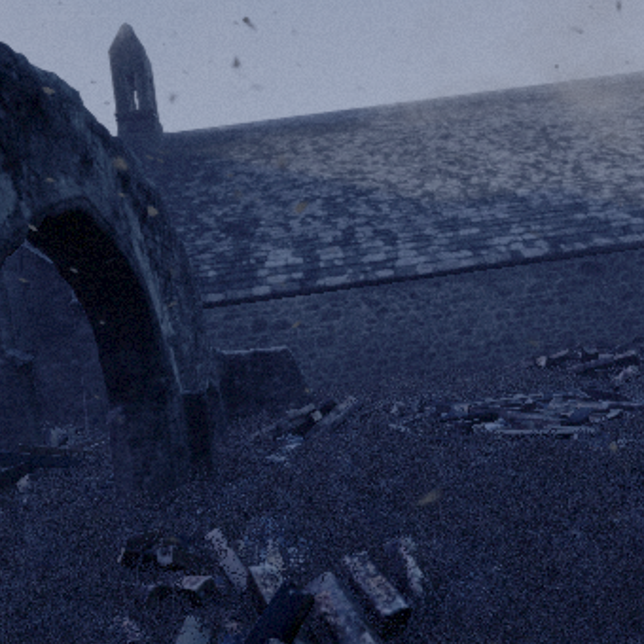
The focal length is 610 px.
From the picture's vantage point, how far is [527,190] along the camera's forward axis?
17.3m

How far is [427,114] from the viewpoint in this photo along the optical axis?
833 inches

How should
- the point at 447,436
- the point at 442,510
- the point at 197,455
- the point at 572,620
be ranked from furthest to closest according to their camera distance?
1. the point at 447,436
2. the point at 197,455
3. the point at 442,510
4. the point at 572,620

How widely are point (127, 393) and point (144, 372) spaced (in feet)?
1.31

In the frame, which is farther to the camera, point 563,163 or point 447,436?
point 563,163

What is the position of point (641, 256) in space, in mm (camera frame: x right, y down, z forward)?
(7844, -1684, 15804)

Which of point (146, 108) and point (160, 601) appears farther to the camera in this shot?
point (146, 108)

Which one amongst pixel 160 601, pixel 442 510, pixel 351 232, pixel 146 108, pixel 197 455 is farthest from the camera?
pixel 146 108

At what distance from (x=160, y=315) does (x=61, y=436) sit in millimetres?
6476

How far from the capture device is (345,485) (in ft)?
24.5

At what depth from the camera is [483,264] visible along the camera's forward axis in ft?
49.9

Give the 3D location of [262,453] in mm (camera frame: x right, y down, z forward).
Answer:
(-1011, 2121, 10024)

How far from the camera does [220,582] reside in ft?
17.0

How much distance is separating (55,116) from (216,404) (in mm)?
7328

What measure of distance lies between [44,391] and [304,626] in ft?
41.0

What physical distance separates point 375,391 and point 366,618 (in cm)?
913

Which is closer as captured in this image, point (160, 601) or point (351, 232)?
point (160, 601)

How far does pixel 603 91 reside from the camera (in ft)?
72.2

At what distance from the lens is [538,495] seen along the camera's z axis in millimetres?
5699

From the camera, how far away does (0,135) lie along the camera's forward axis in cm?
388

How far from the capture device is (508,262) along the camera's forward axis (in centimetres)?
1527

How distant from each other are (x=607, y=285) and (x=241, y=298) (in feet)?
29.7

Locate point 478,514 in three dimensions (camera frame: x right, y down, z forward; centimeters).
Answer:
(143, 178, 599)
